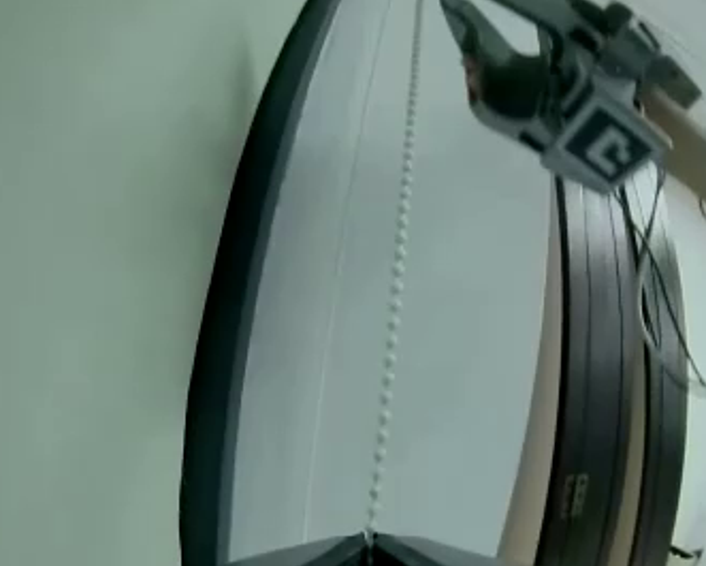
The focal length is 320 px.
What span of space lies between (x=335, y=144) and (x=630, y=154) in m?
0.217

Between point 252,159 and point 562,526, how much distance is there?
51.6cm

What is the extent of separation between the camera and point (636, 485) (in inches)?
15.27

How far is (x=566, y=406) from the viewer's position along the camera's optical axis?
0.321 meters

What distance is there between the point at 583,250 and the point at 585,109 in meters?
0.329

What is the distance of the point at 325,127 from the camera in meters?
0.287

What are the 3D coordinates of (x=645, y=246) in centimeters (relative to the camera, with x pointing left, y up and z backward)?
(-55.0, 10.5, -50.4)

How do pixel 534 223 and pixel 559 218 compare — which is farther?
pixel 559 218

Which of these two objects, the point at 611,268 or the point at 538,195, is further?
the point at 611,268

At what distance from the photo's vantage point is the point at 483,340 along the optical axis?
0.252 metres

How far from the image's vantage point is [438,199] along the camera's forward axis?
0.279 meters

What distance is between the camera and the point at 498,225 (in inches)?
10.98

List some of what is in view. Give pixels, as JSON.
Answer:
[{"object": "beads", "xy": [395, 300]}]

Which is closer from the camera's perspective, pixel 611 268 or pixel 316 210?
pixel 316 210

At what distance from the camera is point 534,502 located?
0.280m

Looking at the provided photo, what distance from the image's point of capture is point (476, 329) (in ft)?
0.833

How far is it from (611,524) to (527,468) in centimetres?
30.2

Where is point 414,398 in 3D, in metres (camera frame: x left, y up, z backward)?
(-0.048, -0.088, -0.234)
